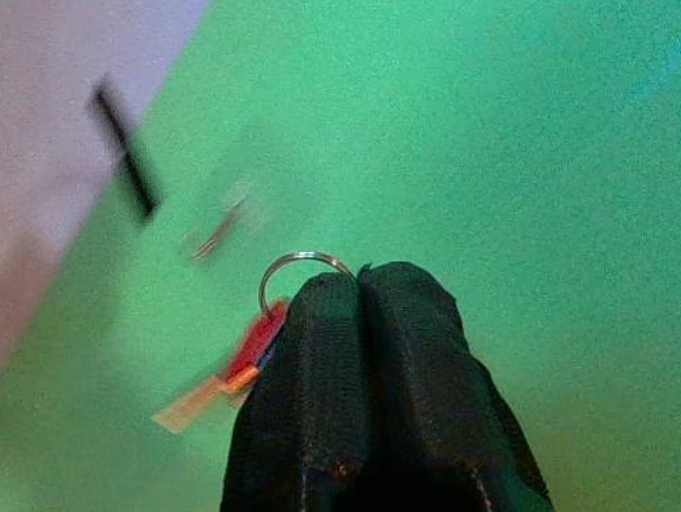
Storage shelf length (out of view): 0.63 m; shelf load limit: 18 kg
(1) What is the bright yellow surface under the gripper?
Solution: The surface under the gripper is mostly green, not bright yellow.
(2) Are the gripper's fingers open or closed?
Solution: The fingers are closed, with their tips pressed together.
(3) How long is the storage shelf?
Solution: The storage shelf is 0.63 m long.
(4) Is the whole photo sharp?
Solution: No, the photo is grainy and parts of it are blurred, such as the dark strip on the left.
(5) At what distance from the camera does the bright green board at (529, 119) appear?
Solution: 13.3 cm
